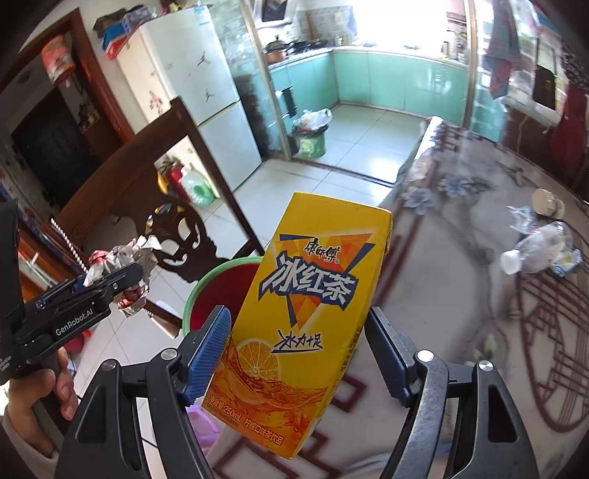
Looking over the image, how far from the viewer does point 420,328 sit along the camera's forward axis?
0.217 m

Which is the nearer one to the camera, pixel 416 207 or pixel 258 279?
pixel 258 279

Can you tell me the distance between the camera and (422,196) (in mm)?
324

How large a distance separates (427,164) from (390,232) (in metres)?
0.374

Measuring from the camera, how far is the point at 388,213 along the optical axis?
10.2 cm

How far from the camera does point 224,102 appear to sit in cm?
123.7

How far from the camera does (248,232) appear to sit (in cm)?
65.0

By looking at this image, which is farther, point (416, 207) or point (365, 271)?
point (416, 207)

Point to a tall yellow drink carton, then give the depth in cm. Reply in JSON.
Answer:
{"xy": [312, 305], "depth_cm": 9.7}

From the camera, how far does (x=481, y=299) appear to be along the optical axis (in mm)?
211

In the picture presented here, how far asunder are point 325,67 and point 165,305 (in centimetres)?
255.9

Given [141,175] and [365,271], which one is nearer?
[365,271]

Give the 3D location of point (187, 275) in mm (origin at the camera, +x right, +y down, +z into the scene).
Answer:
(-269, 65, 526)

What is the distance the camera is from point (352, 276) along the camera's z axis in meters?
0.097

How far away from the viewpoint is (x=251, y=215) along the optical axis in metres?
1.469

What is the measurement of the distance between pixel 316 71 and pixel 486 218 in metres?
2.307

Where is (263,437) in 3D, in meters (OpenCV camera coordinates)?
(-0.015, 0.090, 0.080)

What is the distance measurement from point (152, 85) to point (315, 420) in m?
1.614
